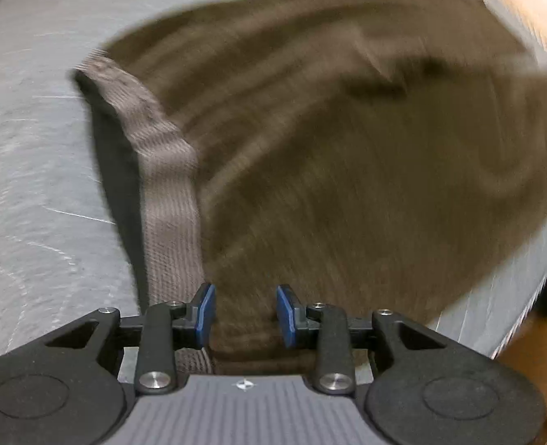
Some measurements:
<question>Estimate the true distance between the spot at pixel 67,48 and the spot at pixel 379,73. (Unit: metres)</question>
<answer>0.368 m</answer>
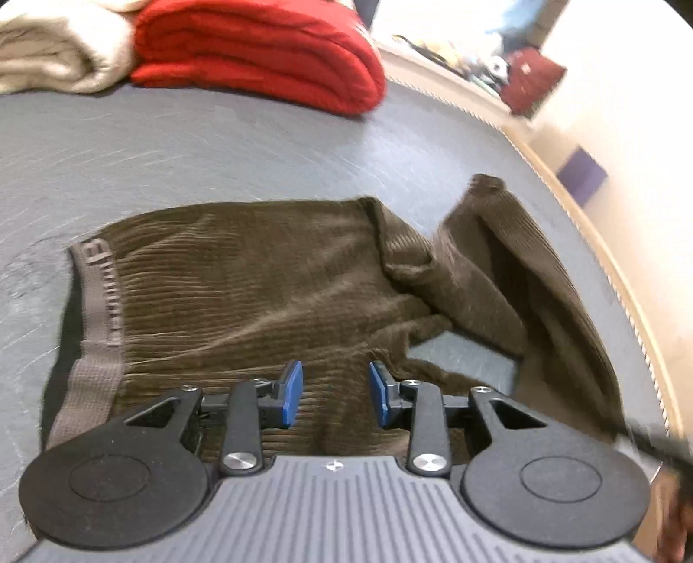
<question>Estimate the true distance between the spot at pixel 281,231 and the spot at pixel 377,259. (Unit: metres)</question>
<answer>0.109 m</answer>
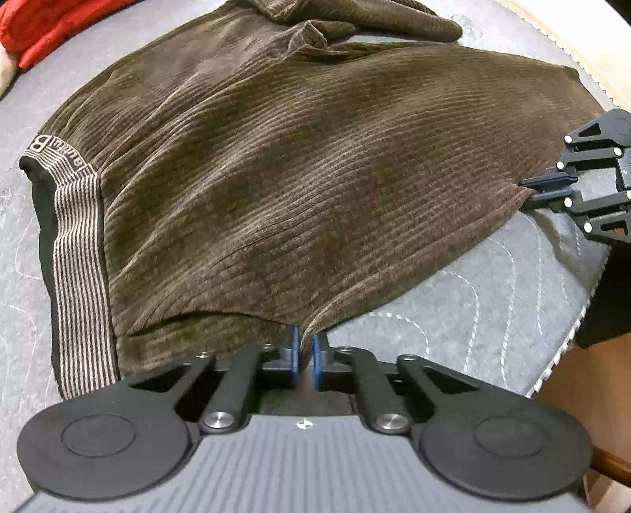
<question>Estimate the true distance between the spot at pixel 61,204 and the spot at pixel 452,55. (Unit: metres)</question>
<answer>0.440 m</answer>
